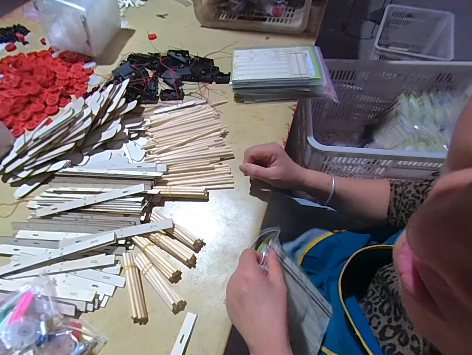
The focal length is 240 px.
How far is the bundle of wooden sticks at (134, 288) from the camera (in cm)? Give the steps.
Edges: (129, 251), (141, 325)
True span ≈ 11.8 cm
Apparent span = √((141 - 129)² + (325 - 251)²) = 75 px
Depth = focal length · true span / apparent span = 240 · 11.8 / 75 = 37.8 cm
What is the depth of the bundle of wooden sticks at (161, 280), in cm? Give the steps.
Edges: (136, 254), (182, 311)
True span ≈ 11.3 cm
Apparent span = √((182 - 136)² + (311 - 254)²) = 73 px
Depth = focal length · true span / apparent span = 240 · 11.3 / 73 = 37.2 cm
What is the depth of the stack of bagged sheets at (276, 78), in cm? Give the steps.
Edges: (229, 83), (331, 82)
True span ≈ 26.3 cm
Apparent span = √((331 - 229)² + (83 - 82)²) = 102 px
Depth = focal length · true span / apparent span = 240 · 26.3 / 102 = 61.9 cm
